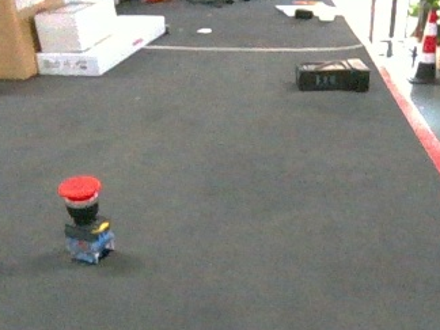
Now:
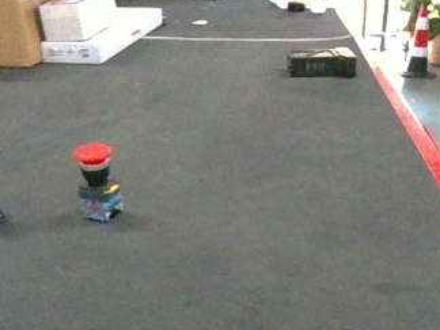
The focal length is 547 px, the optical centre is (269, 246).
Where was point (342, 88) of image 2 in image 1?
[355, 104]
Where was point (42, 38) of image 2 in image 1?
[38, 49]
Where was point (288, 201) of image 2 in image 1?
[299, 238]
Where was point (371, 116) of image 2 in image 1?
[387, 135]
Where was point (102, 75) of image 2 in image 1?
[100, 89]
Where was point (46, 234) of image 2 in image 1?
[27, 278]
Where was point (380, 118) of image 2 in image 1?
[397, 138]
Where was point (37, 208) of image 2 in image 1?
[19, 246]
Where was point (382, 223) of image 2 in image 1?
[405, 265]
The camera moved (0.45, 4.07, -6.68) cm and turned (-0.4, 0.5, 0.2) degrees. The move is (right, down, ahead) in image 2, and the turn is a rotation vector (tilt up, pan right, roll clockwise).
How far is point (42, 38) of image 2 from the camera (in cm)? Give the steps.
Match in image 1: (38, 49)
Lens distortion: small
Corrected for the turn = (38, 49) rotated by (0.4, -0.5, -0.2) degrees = (31, 45)
Parallax in x = 31 − 42 = -11 px
Pixels from centre = 31 − 269 = -238 px
Depth = (focal length × move right − pixels from centre × move ahead) ÷ parallax = (547 × 0.45 − (-238) × (-6.68)) ÷ (-11) = (246.15 − 1589.84) ÷ (-11) = -1343.69 ÷ (-11) = 122.2 cm
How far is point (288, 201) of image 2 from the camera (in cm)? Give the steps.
Match in image 1: (299, 238)
Lens distortion: small
Corrected for the turn = (299, 238) rotated by (0.4, -0.5, -0.2) degrees = (294, 234)
Parallax in y = 234 − 201 = 33 px
Pixels from centre = 234 − 246 = -12 px
Depth = (focal length × move down − pixels from centre × move ahead) ÷ parallax = (547 × 4.07 − (-12) × (-6.68)) ÷ 33 = (2226.29 − 80.16) ÷ 33 = 2146.13 ÷ 33 = 65.0 cm
